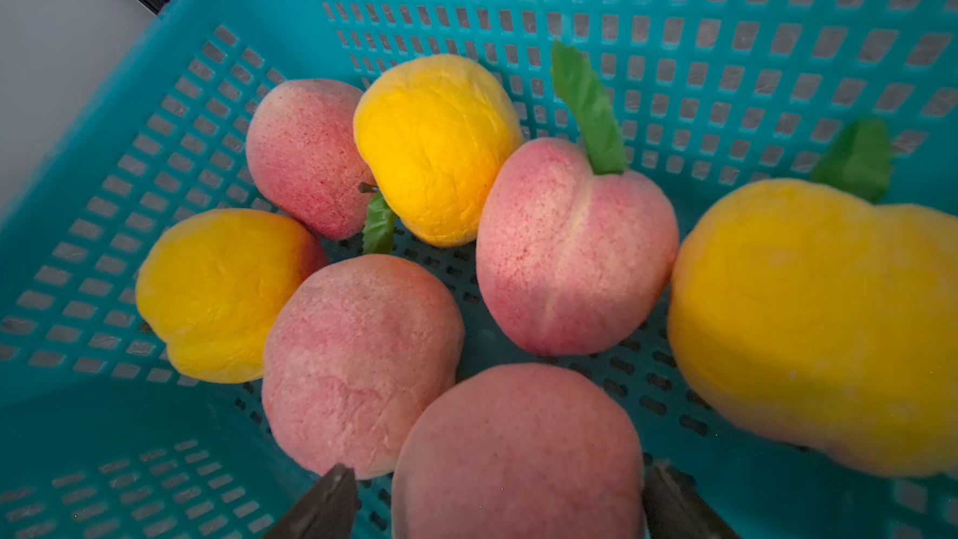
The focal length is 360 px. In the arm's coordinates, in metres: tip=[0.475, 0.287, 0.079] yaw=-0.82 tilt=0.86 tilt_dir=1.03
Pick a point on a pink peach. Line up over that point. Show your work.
Pink peach: pixel (518, 454)
Where the gripper would land: (520, 448)
Gap right in the picture ≈ 0.001 m
Gap up in the picture ≈ 0.000 m
Picture right, in the arm's axes = (cos(yaw), sin(yaw)) = (cos(-0.82), sin(-0.82)) = (0.682, -0.731)
Picture up, in the arm's axes = (-sin(yaw), cos(yaw)) = (0.731, 0.682)
Move = gap right × picture right + gap up × picture up = 0.001 × (0.682, -0.731) + 0.000 × (0.731, 0.682) = (0.001, -0.001) m
New position = tip + move = (0.475, 0.287) + (0.001, -0.001) = (0.476, 0.286) m
Length of the move = √(0.001² + (-0.001)²) = 0.001 m
Lined up already (within 0.02 m)? 0.001 < 0.02, so yes
